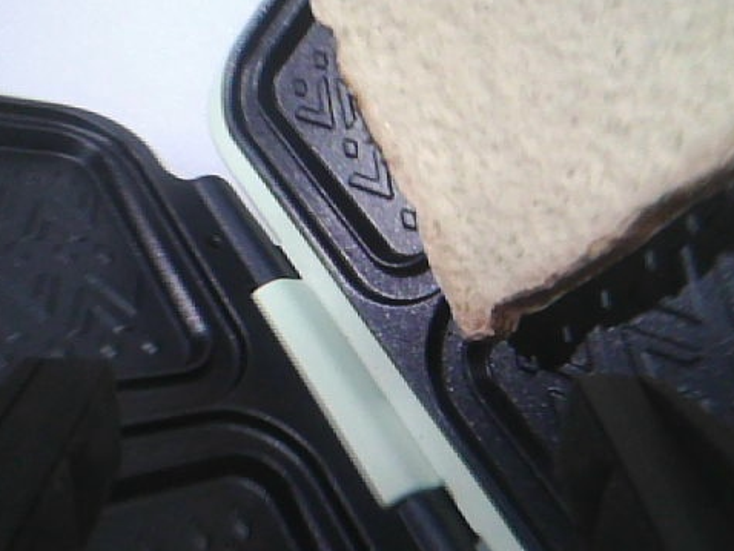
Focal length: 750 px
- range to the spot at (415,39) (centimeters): 20
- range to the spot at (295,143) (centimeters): 25
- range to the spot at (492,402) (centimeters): 20
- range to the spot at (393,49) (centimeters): 21
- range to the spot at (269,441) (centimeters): 20
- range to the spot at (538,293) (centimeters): 18
